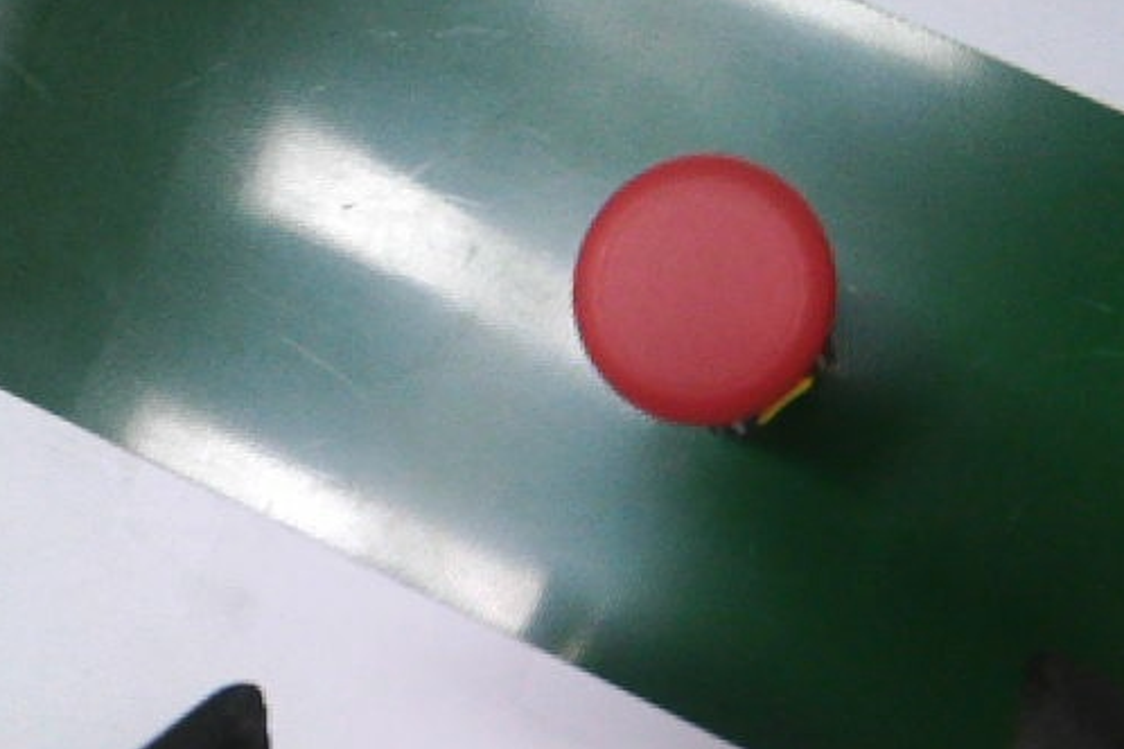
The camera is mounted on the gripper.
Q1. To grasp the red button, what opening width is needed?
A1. Approximately 0.030 m.

